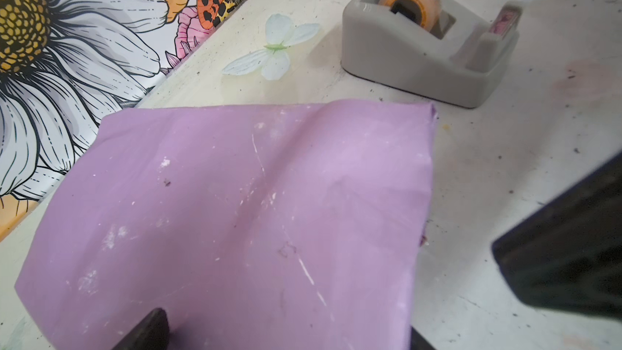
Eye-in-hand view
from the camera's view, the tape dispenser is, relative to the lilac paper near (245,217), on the right.
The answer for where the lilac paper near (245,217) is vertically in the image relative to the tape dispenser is down.
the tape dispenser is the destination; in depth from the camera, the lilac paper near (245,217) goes farther
